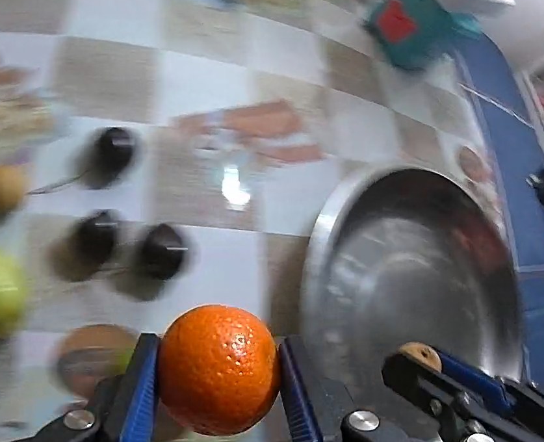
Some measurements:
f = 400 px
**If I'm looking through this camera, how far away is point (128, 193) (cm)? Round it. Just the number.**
21

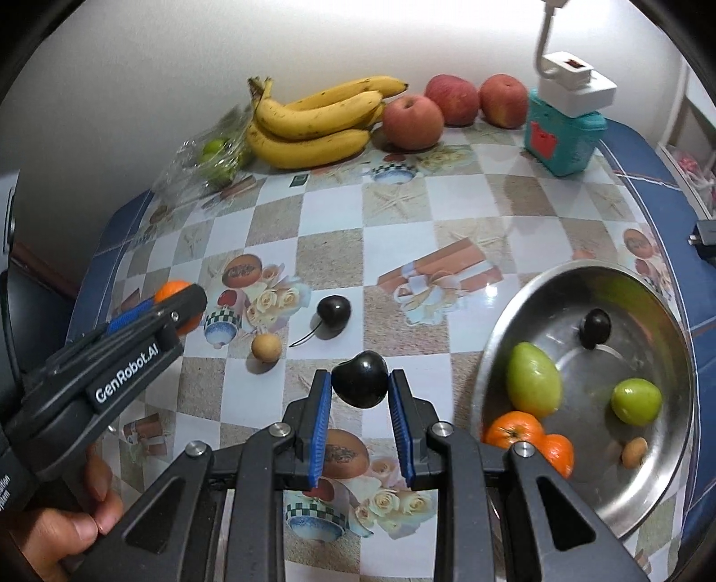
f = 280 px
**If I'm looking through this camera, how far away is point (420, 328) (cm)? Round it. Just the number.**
21

